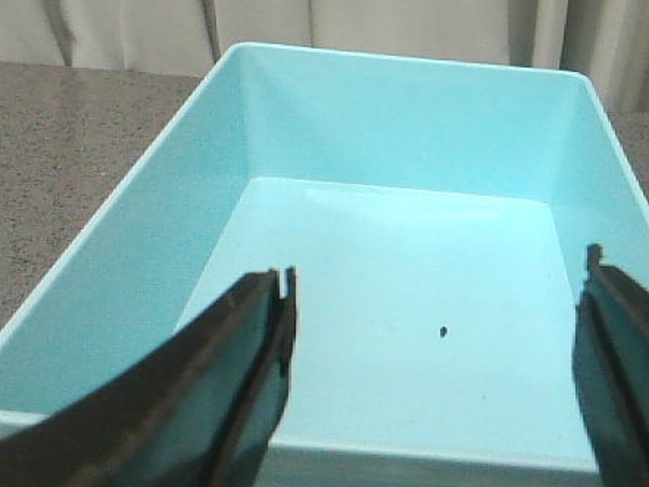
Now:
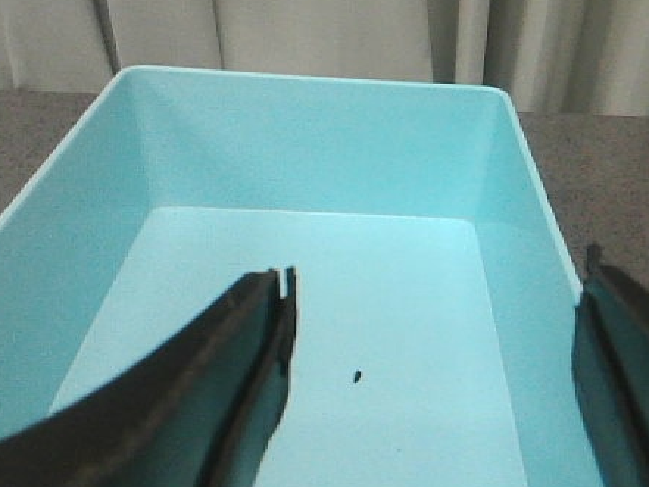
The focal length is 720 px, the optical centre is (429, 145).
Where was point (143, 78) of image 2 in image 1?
[250, 54]
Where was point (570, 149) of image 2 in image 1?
[644, 145]
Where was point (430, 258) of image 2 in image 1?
[508, 235]
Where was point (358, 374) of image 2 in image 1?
[444, 330]
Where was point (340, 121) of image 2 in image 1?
[428, 101]
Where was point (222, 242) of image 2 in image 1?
[314, 209]
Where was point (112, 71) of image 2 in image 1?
[212, 56]
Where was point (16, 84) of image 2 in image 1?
[127, 65]
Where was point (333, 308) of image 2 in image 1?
[417, 273]
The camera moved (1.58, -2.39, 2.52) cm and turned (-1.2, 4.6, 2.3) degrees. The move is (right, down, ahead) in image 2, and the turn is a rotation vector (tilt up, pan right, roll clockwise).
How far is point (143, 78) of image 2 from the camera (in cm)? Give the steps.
In image 1: (250, 54)
Lens distortion: small
Without the rotation = (250, 54) rotated by (1.2, -4.6, -2.3) degrees = (183, 45)
Parallax in x = 183 - 143 = 40 px
Pixels from centre = 183 - 429 = -246 px
Depth = (focal length · move right - pixels from centre · move ahead) / parallax = (720 · 1.58 - (-246) · 2.52) / 40 = (1137.6 - (-619.92)) / 40 = 1757.52 / 40 = 43.9 cm
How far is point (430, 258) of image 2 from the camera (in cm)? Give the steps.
In image 1: (508, 235)
Lens distortion: small
Without the rotation = (508, 235) rotated by (1.2, -4.6, -2.3) degrees = (453, 217)
Parallax in y = 217 - 258 = -41 px
Pixels from centre = 217 - 145 = 72 px
Depth = (focal length · move down - pixels from centre · move ahead) / parallax = (720 · (-2.39) - 72 · 2.52) / (-41) = (-1720.8 - 181.44) / (-41) = -1902.24 / (-41) = 46.4 cm
